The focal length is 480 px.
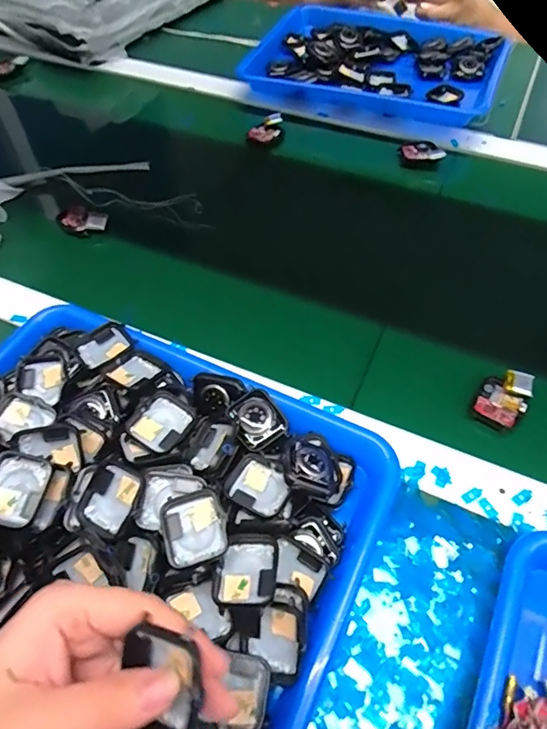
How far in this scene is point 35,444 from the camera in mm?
319

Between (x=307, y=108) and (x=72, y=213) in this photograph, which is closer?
(x=72, y=213)

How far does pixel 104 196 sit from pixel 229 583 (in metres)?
0.445

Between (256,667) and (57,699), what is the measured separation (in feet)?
0.401

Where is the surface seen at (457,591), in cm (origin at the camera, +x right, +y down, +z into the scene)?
(12.1, 15.0, 31.5)

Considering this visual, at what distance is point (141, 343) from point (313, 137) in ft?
1.239

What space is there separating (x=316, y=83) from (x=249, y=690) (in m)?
0.644

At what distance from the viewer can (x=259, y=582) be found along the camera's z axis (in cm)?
28.5

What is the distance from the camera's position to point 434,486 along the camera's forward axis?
0.352 m

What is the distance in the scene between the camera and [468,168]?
573mm

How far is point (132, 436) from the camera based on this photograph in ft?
1.098

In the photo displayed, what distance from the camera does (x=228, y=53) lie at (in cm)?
73.8

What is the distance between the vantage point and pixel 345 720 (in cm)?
27.7

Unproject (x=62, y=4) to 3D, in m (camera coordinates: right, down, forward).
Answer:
(-0.301, -0.514, 0.682)

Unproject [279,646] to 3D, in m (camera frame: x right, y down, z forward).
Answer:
(0.004, 0.167, 0.284)

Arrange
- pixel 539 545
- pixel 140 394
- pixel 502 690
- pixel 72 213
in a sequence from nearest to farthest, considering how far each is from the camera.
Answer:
pixel 502 690
pixel 539 545
pixel 140 394
pixel 72 213

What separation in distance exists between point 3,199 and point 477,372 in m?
0.513

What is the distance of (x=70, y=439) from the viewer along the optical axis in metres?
0.324

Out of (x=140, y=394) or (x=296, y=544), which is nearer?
(x=296, y=544)

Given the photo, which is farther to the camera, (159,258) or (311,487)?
(159,258)

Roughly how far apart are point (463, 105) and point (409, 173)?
0.118 meters

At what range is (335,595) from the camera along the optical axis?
0.965 feet

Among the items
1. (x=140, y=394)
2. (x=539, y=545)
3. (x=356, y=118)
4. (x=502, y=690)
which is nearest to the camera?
(x=502, y=690)
